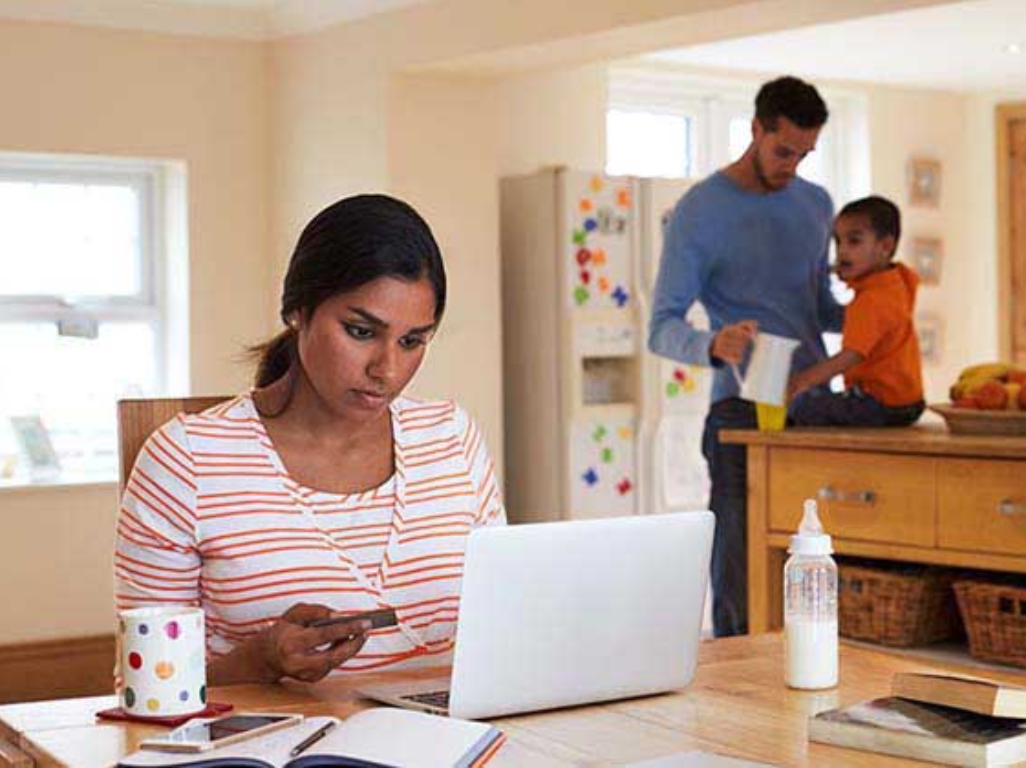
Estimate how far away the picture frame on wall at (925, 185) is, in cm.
866.4
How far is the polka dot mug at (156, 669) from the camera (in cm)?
175.7
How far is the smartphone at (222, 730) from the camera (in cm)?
162.3
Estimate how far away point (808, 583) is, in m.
1.959
